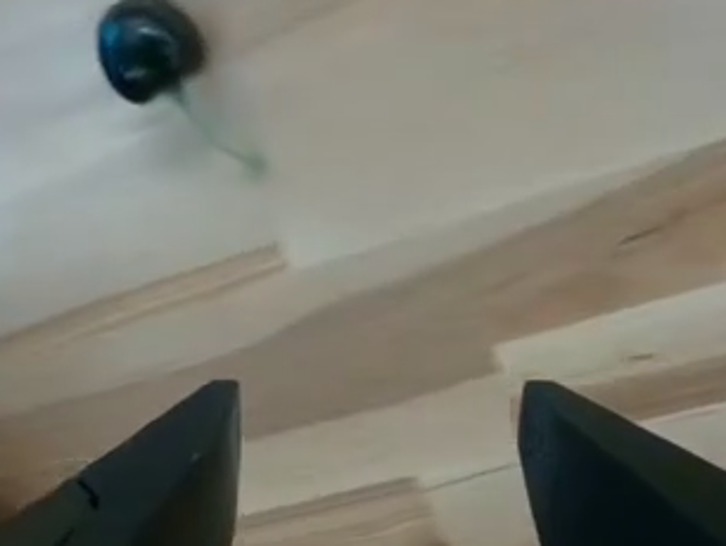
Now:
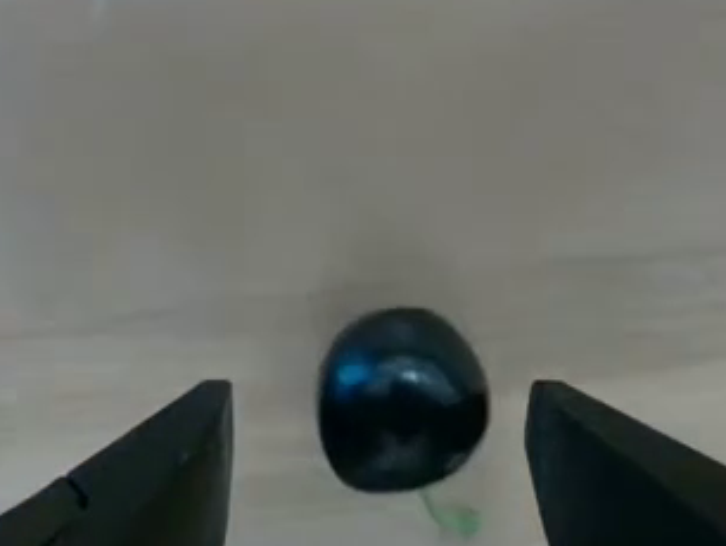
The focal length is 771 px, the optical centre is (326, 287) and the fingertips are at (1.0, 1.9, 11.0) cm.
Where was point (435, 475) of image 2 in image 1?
[167, 82]
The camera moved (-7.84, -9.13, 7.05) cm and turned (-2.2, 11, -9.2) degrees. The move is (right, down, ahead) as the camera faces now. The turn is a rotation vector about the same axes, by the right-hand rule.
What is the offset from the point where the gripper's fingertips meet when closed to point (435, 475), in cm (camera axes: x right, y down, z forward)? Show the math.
Same point in image 1: (167, 82)
Lens distortion: small
Corrected for the turn = (167, 82) rotated by (2.2, -11, 9.2) degrees = (43, 0)
Parallax in y = 0 - 475 = -475 px
Pixels from centre = 0 - 287 = -287 px
Depth = (focal length × move down - pixels from centre × move ahead) / parallax = (771 × (-9.13) - (-287) × 7.05) / (-475) = (-7039.23 - (-2023.35)) / (-475) = -5015.88 / (-475) = 10.6 cm
Right of the camera = (x - centre x) × depth / focal length = (435 - 326) × 10.6 / 771 = 1.5 cm
Down from the camera = (y - centre y) × depth / focal length = (475 - 287) × 10.6 / 771 = 2.6 cm
From the fingertips = (right, down, depth) - fingertips = (1.5, 2.6, 10.6) - (1.0, 1.9, 11.0) = (0.5, 0.7, -0.4) cm
Between the fingers? yes
